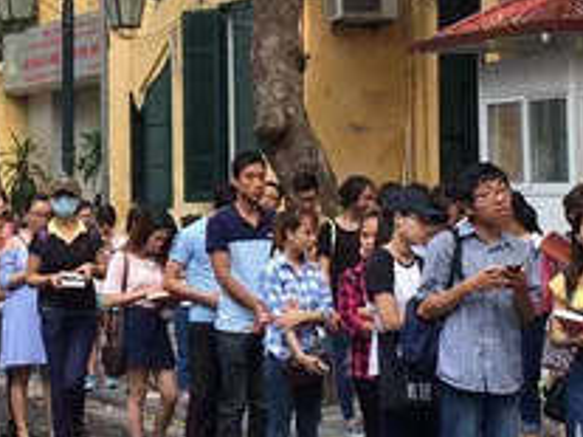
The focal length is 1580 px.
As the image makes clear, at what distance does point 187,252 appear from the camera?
9.48m

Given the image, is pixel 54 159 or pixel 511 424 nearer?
pixel 511 424

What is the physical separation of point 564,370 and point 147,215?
12.8 feet

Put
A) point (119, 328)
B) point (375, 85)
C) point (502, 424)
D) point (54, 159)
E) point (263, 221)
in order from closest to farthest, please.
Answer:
point (502, 424) → point (263, 221) → point (119, 328) → point (375, 85) → point (54, 159)

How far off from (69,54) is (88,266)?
592 cm

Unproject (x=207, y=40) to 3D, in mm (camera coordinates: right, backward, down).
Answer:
(-1071, -19904, -2247)

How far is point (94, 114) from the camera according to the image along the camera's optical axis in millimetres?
26006

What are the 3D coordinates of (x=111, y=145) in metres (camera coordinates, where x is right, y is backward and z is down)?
(-2.66, -23.13, -1.08)

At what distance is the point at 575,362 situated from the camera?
23.3ft

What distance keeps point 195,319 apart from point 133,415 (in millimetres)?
1197

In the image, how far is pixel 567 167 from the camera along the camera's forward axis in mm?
12681

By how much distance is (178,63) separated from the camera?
20.9 metres

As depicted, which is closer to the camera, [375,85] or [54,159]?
[375,85]

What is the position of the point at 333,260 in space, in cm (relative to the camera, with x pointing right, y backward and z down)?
(25, -968, 26)

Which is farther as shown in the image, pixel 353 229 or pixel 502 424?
pixel 353 229

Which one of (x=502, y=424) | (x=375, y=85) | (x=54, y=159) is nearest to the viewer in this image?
(x=502, y=424)

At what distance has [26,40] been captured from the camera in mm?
26228

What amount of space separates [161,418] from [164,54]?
11633 millimetres

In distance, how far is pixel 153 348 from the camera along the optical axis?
33.5 ft

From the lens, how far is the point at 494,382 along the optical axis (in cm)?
727

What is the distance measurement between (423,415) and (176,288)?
2.05m

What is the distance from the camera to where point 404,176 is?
18.3 m

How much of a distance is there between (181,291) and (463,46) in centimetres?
448
